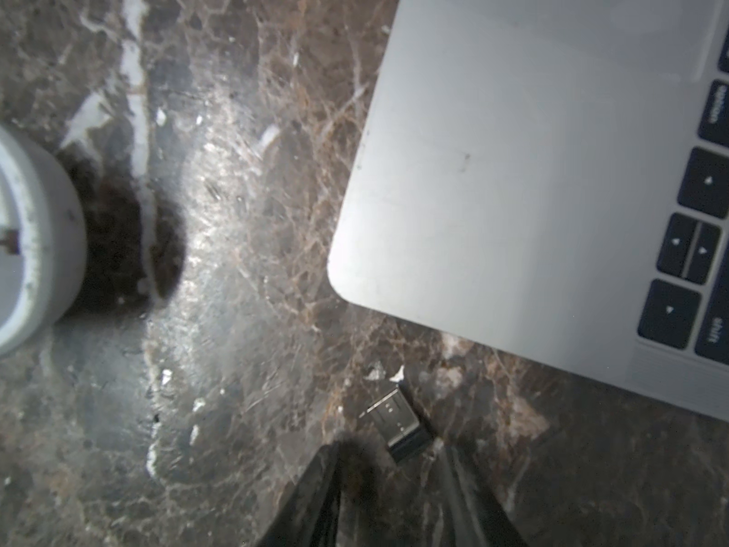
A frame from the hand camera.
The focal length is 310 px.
Please report the distance between the lens and point (515, 153). (in metres) Answer in JSON.
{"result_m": 0.088}

depth of point (408, 505)
(in metres) Answer in JSON.
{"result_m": 0.097}

In terms of distance to the camera, which is greater: point (367, 505) or point (459, 460)? Answer in JSON.
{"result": "point (367, 505)"}

Please report the distance between the lens and point (131, 28). (in metres) Answer in JSON.
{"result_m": 0.102}

Checking: how far is point (625, 133) from my camera right now in metres? Answer in JSON.
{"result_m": 0.086}

Camera-to-point (603, 247) range in metres? Answer in JSON.
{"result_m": 0.086}

